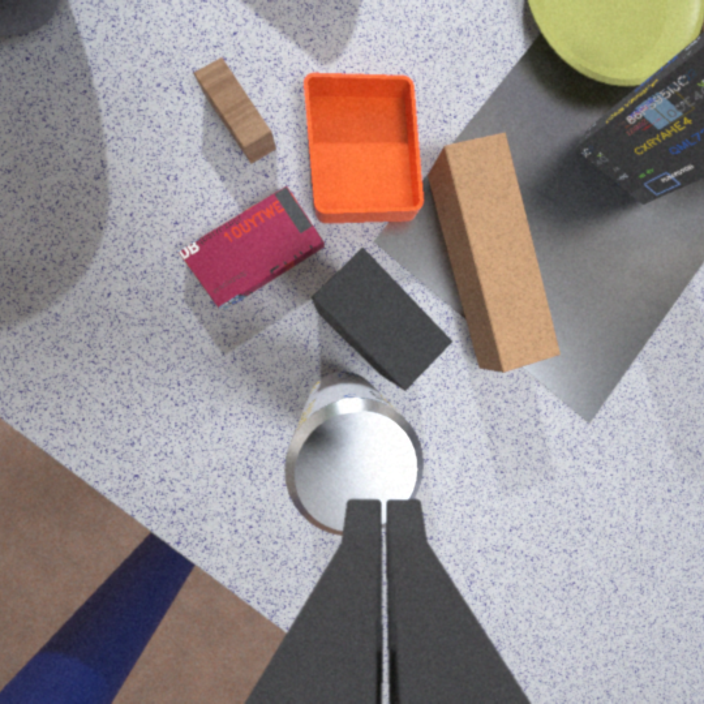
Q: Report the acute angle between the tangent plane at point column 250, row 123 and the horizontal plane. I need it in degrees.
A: 0
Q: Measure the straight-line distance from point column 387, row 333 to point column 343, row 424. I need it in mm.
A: 59
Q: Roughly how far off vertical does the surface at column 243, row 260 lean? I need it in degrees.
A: 90
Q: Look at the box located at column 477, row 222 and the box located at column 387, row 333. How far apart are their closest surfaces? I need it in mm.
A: 46
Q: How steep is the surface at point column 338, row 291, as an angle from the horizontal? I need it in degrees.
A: 0
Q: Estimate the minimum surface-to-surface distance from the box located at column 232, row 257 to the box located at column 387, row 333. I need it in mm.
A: 30
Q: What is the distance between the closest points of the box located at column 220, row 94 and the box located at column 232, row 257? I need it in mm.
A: 30
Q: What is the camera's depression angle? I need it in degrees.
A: 86
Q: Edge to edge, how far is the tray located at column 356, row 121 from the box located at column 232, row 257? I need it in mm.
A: 7
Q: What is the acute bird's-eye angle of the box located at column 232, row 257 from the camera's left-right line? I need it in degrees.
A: 34
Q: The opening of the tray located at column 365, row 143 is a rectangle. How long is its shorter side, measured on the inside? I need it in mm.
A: 69
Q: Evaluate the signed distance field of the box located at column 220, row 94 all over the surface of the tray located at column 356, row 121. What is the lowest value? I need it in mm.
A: 23
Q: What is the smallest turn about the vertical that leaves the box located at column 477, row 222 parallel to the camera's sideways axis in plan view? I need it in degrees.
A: 74
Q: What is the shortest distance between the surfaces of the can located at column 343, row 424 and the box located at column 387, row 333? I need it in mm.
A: 9
